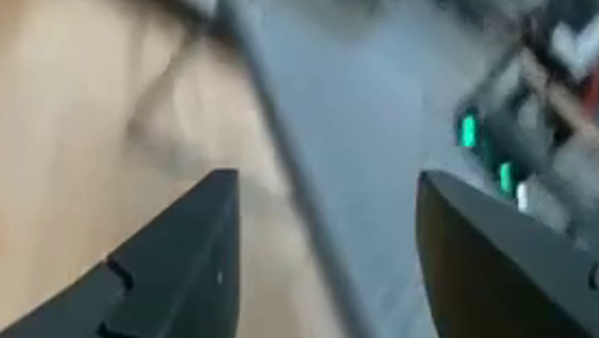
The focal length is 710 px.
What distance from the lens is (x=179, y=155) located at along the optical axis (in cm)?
54.3

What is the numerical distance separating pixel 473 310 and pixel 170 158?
1.508 ft

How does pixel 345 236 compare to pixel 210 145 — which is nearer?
pixel 345 236

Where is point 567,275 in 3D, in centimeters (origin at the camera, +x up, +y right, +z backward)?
(-1.0, 2.7, -7.4)

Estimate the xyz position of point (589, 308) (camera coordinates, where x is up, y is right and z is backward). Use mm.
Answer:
(-13, 27, -68)

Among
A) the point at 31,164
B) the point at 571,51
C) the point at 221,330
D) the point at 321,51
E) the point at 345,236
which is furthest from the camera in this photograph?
the point at 571,51

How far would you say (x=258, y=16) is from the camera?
0.444 metres

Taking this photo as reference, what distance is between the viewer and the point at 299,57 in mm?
437

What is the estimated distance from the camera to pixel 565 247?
8.1cm

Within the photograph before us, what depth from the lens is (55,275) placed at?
0.363 m

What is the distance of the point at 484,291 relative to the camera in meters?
0.084

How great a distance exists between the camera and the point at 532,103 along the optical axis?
3.901 meters

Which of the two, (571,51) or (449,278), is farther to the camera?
(571,51)

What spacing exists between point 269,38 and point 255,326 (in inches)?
6.99

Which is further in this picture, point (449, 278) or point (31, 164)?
point (31, 164)

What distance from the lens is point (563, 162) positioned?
3615 millimetres

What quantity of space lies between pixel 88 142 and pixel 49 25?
139mm

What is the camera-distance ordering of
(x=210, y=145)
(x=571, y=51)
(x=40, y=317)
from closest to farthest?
(x=40, y=317), (x=210, y=145), (x=571, y=51)

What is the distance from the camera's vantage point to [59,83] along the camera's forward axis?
49.7cm

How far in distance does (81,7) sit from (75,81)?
132 millimetres

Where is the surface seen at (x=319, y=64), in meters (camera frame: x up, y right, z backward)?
(0.069, 0.012, -0.455)

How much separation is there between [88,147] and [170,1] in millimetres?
329
